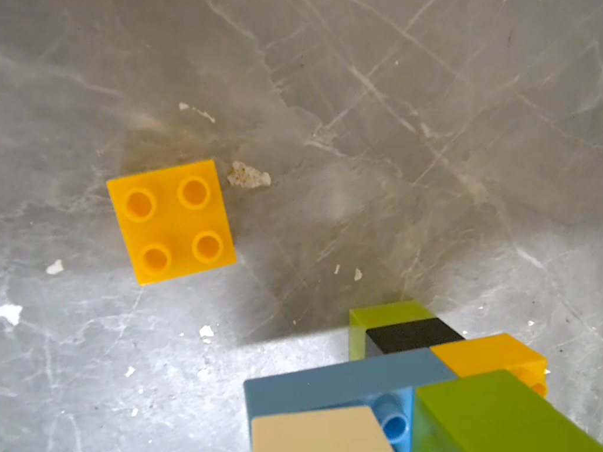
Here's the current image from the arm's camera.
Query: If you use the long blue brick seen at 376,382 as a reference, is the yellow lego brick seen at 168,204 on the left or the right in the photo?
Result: Left
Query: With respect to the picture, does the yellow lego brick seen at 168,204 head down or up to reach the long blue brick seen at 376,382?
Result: Down
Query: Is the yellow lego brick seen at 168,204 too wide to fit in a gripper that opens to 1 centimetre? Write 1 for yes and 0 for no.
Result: 1
